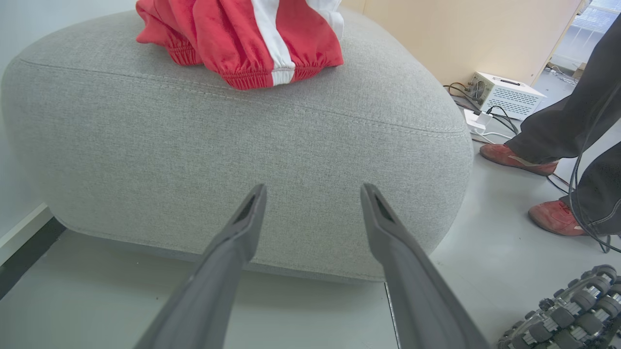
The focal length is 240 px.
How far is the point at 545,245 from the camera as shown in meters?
0.56

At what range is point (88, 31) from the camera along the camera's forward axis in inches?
9.58

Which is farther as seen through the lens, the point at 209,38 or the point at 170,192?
the point at 170,192

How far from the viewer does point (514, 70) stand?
1.27 meters

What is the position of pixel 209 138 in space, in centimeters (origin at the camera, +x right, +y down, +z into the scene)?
(-9.2, -2.8, 21.9)

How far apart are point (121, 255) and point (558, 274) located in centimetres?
86.9

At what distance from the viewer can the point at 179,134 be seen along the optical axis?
0.717ft

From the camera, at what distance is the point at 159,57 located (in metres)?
0.22

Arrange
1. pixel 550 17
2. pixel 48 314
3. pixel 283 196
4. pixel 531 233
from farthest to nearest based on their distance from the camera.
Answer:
1. pixel 550 17
2. pixel 531 233
3. pixel 48 314
4. pixel 283 196

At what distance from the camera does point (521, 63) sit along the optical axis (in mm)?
1242

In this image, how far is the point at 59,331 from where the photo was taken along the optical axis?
0.29 meters

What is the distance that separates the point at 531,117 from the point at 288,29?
3.134 feet

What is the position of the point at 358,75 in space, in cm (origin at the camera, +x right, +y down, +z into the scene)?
(5.3, -10.0, 25.4)

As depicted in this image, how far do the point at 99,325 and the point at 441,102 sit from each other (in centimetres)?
51.8

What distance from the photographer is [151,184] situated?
241mm

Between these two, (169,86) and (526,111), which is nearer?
(169,86)

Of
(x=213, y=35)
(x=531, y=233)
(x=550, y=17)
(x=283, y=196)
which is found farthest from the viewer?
(x=550, y=17)

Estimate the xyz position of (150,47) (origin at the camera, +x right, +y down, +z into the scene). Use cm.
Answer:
(-15.5, -11.9, 22.6)

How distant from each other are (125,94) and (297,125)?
0.16 meters

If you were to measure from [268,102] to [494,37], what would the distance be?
152.1 centimetres

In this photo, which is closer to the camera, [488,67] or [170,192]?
[170,192]

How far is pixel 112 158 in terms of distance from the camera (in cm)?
23.0

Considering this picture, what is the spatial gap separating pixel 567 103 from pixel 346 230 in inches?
34.46
